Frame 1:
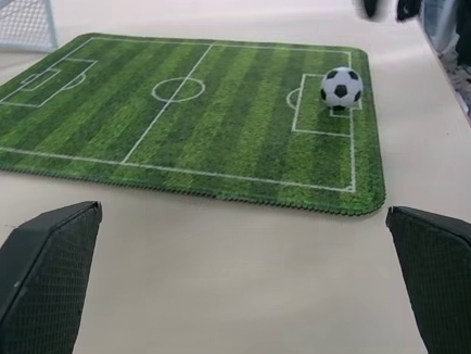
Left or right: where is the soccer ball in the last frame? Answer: right
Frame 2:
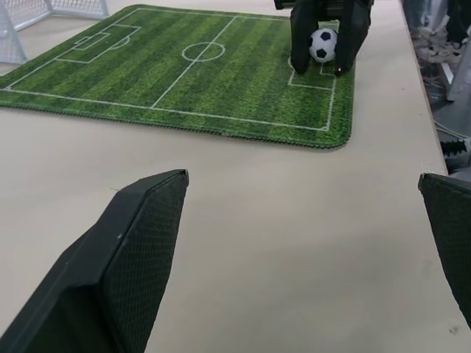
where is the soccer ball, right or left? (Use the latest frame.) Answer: right
